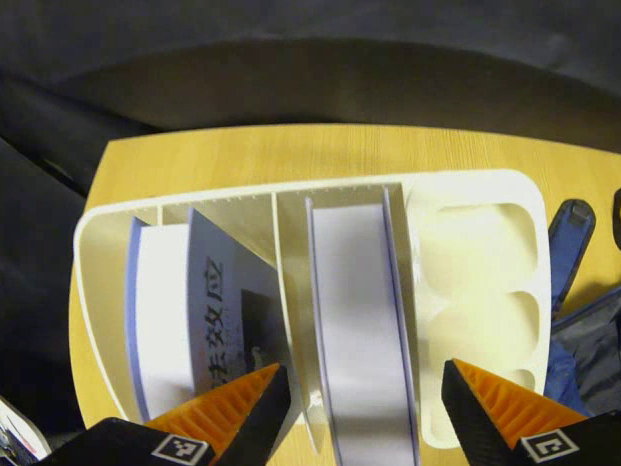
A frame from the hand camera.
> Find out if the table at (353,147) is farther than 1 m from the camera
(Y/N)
N
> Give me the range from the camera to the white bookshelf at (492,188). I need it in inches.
The camera is 7 in from the white bookshelf at (492,188).
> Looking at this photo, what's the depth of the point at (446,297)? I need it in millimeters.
177 mm.
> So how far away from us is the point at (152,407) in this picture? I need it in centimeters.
Depth: 11 cm.
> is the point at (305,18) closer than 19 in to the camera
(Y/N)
Y
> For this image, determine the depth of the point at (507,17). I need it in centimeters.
The point at (507,17) sits about 18 cm away.
